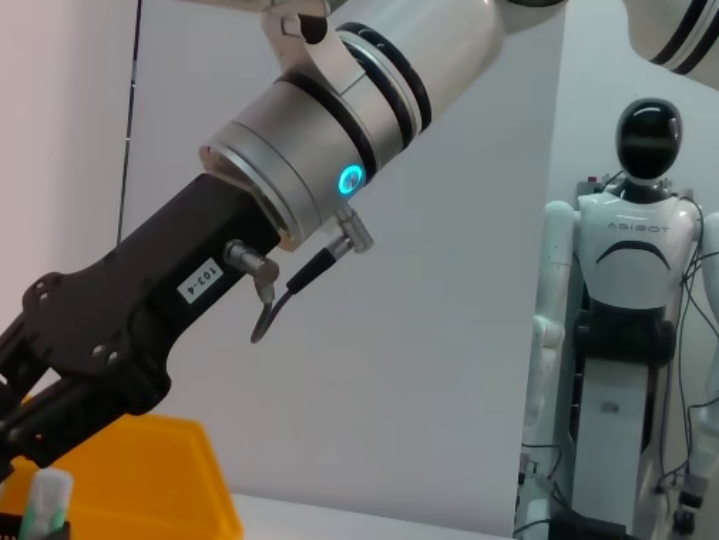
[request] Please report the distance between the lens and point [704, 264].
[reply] The camera is 216 centimeters from point [704, 264].
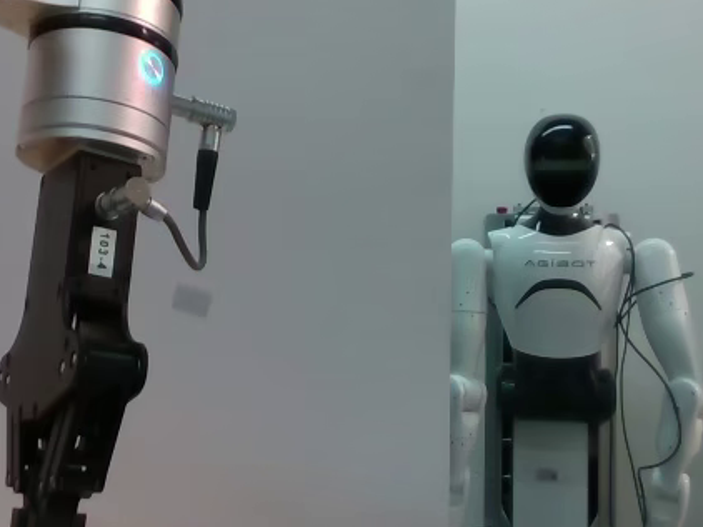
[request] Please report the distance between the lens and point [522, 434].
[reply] The camera is 233 centimeters from point [522, 434].
